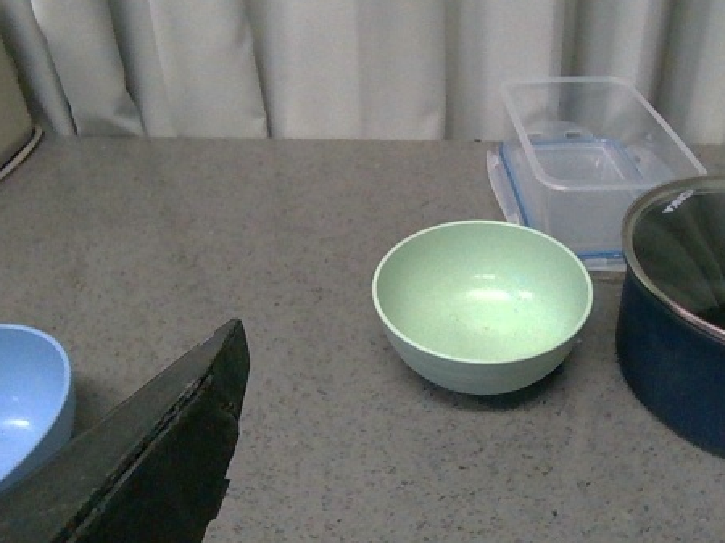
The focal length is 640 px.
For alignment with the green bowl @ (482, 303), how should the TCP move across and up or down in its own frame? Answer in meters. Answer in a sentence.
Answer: To center the green bowl @ (482, 303) on the tool axis, the gripper moves 0.015 m to the right and 0.227 m down.
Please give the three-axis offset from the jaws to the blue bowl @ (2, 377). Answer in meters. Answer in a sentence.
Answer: For the jaws to reach the blue bowl @ (2, 377), they need to travel 0.275 m to the left, 0.216 m down and 0.196 m forward.
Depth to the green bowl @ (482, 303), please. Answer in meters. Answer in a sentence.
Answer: The camera is separated from the green bowl @ (482, 303) by 0.456 m.
